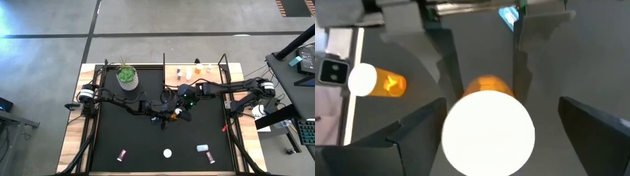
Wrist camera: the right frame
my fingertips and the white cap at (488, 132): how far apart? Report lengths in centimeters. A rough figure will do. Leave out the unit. 3
